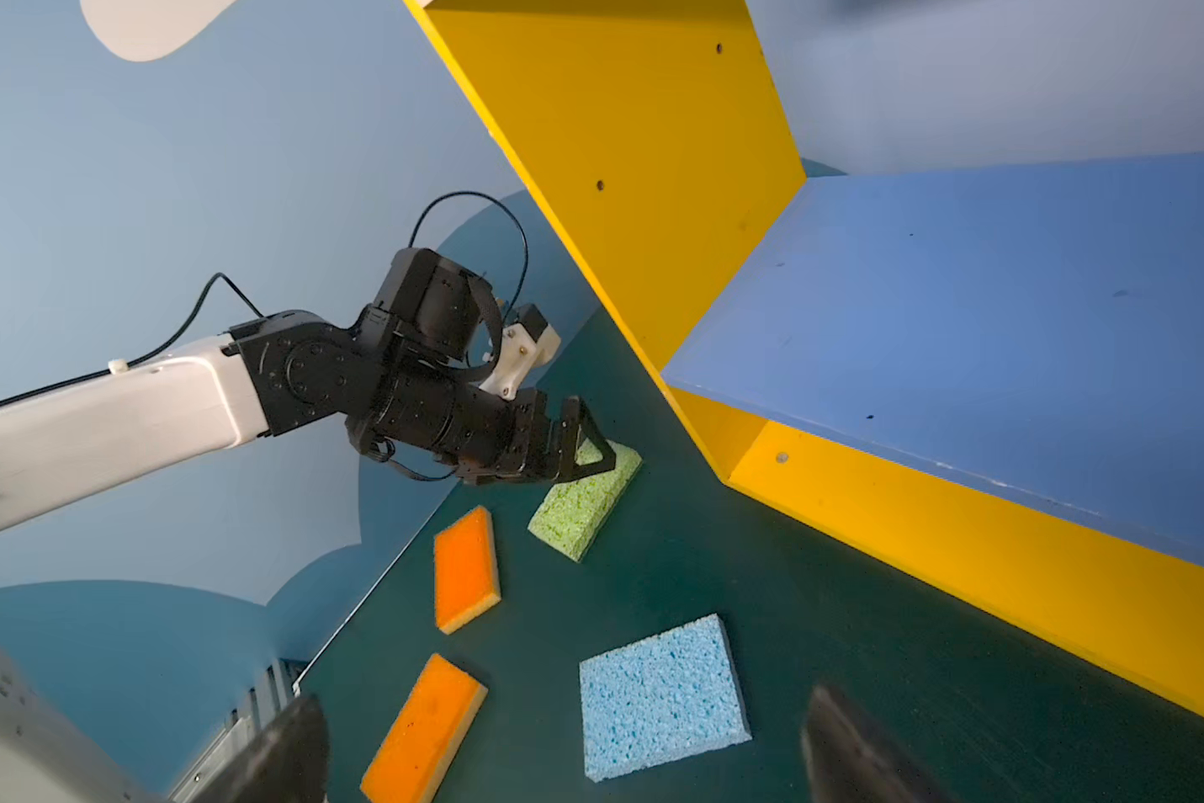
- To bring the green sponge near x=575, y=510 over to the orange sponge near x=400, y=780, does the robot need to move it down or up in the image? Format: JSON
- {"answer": "down"}
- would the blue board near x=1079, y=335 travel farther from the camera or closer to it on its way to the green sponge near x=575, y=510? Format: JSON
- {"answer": "farther"}
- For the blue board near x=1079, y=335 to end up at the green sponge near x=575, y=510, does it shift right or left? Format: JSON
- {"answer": "left"}
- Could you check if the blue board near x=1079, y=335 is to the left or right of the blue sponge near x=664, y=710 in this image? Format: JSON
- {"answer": "right"}
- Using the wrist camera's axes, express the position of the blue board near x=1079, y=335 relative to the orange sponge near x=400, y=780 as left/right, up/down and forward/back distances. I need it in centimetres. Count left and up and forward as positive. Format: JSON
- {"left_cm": -37.4, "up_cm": 33.3, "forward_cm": -22.0}
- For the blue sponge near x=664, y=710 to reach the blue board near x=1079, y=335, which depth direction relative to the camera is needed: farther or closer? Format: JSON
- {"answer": "closer"}
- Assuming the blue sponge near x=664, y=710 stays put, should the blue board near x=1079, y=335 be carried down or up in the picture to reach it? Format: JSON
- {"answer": "down"}
